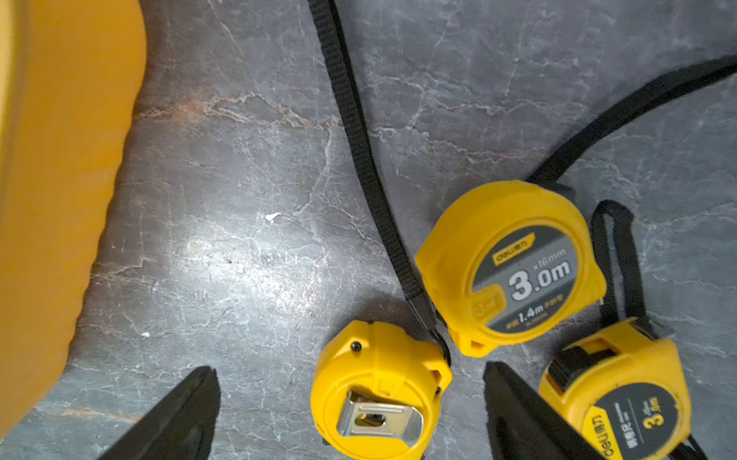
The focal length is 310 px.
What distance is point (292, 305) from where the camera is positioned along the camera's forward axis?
0.507 ft

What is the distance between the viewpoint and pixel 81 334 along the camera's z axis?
157 mm

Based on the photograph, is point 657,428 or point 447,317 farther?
point 657,428

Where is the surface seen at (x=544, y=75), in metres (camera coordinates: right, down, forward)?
(0.070, -0.058, 0.126)

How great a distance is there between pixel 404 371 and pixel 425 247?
5.1cm

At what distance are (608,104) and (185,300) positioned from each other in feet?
0.679

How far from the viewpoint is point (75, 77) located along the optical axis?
83 millimetres

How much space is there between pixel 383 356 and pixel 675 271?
139 mm

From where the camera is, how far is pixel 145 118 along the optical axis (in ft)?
0.414

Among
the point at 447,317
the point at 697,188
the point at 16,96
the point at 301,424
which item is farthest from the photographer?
the point at 301,424

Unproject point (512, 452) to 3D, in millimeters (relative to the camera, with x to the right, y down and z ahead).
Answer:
(38, 55, 88)

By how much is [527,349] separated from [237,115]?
0.174m

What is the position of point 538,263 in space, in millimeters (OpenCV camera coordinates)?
(59, 11, 114)

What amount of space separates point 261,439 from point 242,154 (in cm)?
15.1

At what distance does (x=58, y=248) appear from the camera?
10.8 centimetres

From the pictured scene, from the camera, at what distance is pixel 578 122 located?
13.1cm

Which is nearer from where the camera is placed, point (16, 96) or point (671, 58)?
point (16, 96)

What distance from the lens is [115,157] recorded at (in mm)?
121

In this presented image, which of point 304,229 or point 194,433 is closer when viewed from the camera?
point 194,433

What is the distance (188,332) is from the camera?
158 mm

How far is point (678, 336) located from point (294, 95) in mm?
210

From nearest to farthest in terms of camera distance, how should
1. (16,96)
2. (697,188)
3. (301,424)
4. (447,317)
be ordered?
(16,96), (447,317), (697,188), (301,424)

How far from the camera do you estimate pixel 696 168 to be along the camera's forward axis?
0.455 ft
